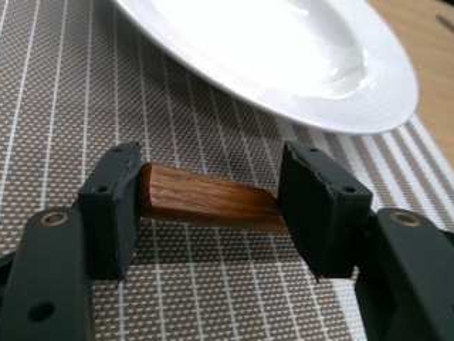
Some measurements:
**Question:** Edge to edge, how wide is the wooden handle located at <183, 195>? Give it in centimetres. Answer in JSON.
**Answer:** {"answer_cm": 1.6}

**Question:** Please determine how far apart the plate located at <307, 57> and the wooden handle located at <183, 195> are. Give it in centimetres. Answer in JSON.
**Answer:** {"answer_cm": 16.8}

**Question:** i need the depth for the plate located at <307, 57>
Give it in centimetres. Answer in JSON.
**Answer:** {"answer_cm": 21.2}

